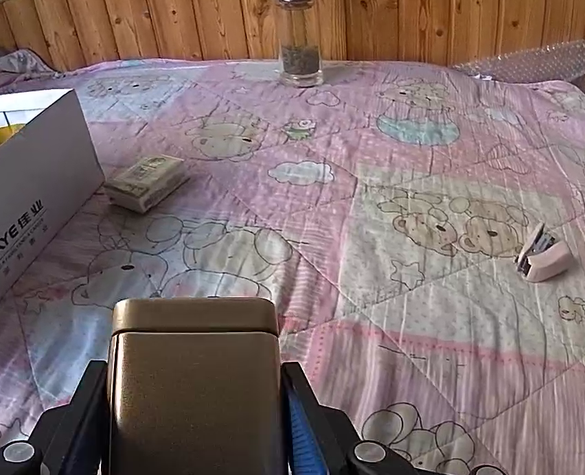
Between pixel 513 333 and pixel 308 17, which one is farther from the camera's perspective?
pixel 308 17

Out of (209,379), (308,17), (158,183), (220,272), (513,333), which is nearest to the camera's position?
(209,379)

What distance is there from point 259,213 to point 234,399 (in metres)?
0.308

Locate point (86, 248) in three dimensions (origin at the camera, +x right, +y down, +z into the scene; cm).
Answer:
(-19.3, 1.0, 36.5)

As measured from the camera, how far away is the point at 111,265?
350 millimetres

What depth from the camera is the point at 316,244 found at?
1.201 feet

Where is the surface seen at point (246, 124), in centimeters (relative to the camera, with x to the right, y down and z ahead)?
(-5.5, -14.7, 53.5)

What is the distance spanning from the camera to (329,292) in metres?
0.327

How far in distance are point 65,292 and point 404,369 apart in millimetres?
282

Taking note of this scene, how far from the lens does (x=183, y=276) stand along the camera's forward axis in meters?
0.340

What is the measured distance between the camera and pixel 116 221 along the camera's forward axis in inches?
15.64

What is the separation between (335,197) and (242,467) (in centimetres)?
34.2

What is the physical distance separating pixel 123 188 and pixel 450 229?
0.320 meters

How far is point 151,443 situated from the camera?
8.7 centimetres

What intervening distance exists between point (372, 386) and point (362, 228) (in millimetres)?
155

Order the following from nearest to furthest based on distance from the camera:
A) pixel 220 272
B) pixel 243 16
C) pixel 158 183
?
pixel 220 272 → pixel 158 183 → pixel 243 16

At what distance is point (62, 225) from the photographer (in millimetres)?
391

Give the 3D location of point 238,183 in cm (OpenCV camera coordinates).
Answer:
(-5.5, -5.6, 43.7)

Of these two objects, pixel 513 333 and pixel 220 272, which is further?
pixel 220 272

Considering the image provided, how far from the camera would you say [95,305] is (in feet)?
1.031

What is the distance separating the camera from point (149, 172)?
41.3 cm

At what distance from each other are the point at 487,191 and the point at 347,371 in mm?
268

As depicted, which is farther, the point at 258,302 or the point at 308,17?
the point at 308,17
